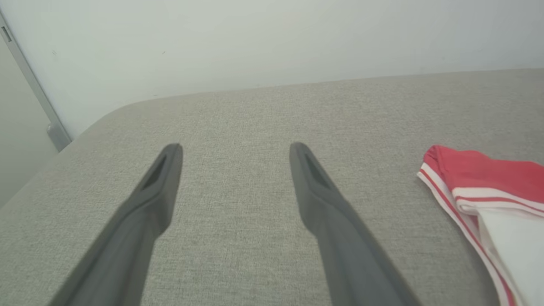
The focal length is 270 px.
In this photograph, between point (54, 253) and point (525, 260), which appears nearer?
point (525, 260)

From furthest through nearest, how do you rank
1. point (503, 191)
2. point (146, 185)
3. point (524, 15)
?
point (524, 15) → point (503, 191) → point (146, 185)

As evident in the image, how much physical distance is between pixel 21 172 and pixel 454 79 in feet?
3.26

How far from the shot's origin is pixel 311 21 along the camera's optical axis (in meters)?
0.56

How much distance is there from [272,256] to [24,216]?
11.33 inches

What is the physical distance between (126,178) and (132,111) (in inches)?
8.50

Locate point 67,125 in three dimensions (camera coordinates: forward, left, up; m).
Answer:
(0.787, 0.646, 0.086)

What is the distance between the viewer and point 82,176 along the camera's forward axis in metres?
0.32

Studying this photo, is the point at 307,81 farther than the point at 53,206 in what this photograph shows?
Yes

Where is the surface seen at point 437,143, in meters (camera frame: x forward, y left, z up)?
(0.290, -0.169, 0.011)

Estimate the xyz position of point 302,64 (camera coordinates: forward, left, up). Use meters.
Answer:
(0.616, -0.071, 0.203)

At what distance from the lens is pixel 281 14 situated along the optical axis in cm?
55.4

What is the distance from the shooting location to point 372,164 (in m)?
0.28

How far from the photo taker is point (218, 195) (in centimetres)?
26.4

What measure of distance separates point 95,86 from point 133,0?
28.0 cm

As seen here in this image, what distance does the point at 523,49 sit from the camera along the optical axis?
572 mm

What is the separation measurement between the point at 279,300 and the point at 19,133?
832 millimetres

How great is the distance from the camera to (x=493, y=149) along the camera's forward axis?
274 millimetres

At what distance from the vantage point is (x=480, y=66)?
1.962 feet

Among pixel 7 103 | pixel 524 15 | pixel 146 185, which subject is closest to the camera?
pixel 146 185

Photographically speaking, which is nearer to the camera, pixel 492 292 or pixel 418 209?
pixel 492 292

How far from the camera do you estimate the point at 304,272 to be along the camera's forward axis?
0.660ft

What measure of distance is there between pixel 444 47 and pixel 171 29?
595mm
